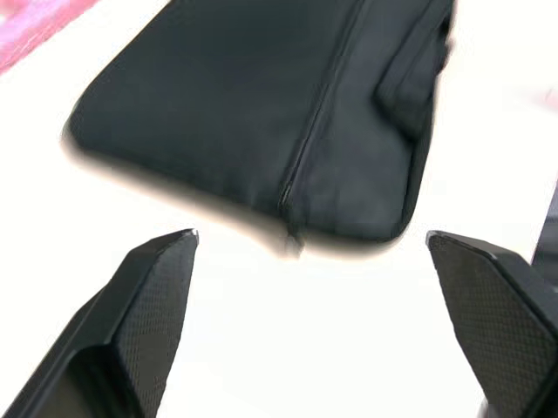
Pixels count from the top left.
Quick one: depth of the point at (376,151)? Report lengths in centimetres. 25.9 centimetres.
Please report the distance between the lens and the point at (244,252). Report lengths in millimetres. 243 millimetres.
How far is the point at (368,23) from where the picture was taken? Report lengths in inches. 12.4 inches.
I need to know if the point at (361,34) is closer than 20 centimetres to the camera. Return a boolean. False
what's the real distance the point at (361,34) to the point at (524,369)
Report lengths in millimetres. 310 millimetres.
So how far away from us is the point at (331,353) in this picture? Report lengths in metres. 0.206 metres.
